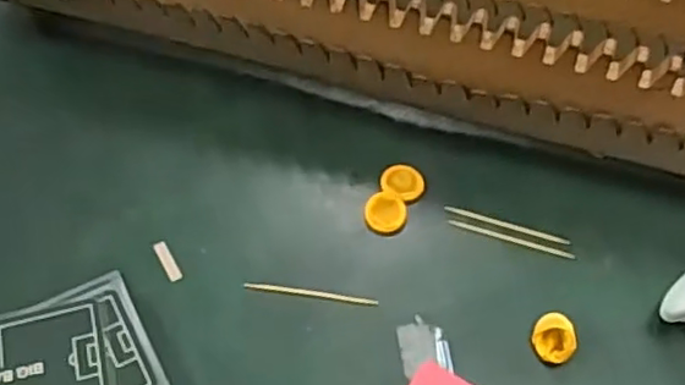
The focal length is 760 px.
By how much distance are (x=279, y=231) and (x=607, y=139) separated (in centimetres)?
16.1

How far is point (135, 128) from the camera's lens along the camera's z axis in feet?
1.31

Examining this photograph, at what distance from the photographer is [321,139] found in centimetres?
39.2

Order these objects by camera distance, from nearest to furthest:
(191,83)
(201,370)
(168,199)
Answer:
(201,370) → (168,199) → (191,83)

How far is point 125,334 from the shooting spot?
0.33m

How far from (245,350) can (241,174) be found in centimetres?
9.3

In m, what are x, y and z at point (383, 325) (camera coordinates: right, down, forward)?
(0.019, 0.061, 0.340)

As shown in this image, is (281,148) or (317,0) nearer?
(317,0)

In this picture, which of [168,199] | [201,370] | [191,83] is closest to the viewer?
[201,370]

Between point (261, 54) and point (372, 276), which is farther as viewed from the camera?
point (261, 54)

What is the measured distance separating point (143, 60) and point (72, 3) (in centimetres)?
4.3

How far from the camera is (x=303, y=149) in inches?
15.36

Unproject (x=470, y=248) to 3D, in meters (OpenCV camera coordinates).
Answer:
(0.061, 0.027, 0.359)

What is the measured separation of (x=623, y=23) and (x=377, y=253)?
16.3cm

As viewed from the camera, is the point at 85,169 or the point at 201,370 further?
the point at 85,169

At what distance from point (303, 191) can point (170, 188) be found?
0.214ft

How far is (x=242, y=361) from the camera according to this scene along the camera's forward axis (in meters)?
0.33

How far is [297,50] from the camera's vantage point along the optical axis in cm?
38.1

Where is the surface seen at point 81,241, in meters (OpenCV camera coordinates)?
(-0.124, 0.024, 0.367)

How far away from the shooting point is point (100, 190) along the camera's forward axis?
38.4 cm

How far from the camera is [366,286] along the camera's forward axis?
1.154 ft

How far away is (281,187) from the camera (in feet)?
1.25

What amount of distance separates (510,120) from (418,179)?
53 millimetres
